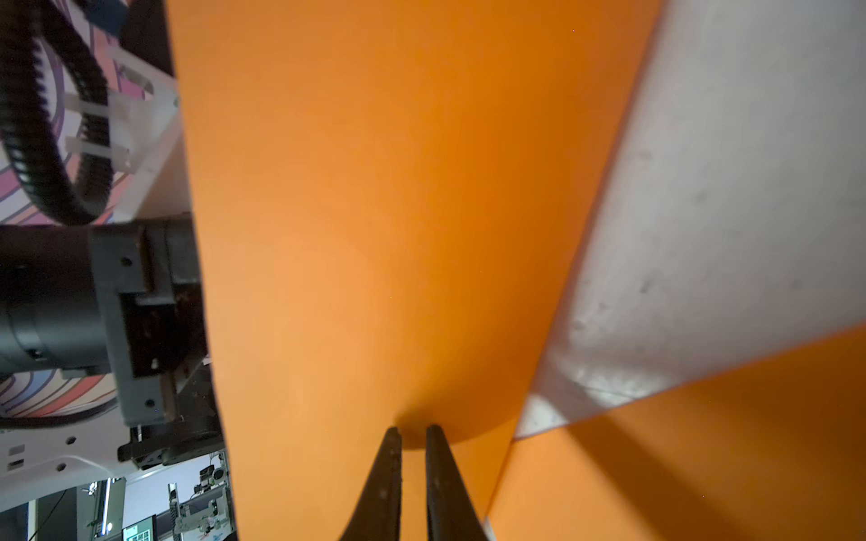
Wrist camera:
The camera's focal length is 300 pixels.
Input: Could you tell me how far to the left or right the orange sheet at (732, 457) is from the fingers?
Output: I'd say 7.0 cm right.
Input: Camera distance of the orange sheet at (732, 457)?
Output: Depth: 6.7 cm.
